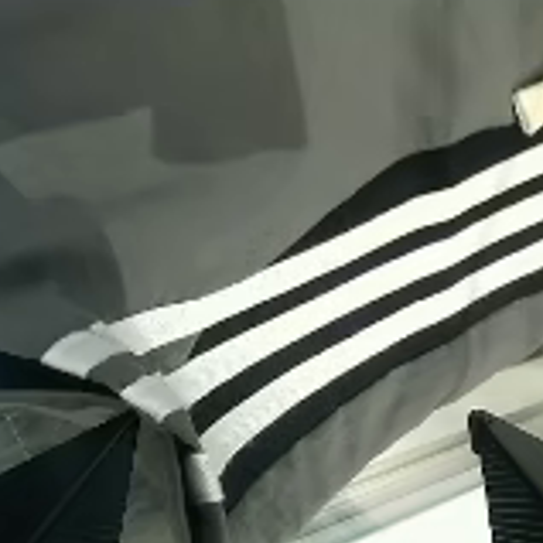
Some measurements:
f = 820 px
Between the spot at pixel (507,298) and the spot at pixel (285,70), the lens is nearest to the spot at pixel (285,70).
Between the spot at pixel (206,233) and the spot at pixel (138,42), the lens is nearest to the spot at pixel (138,42).
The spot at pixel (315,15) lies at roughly 0.216 m from the camera.
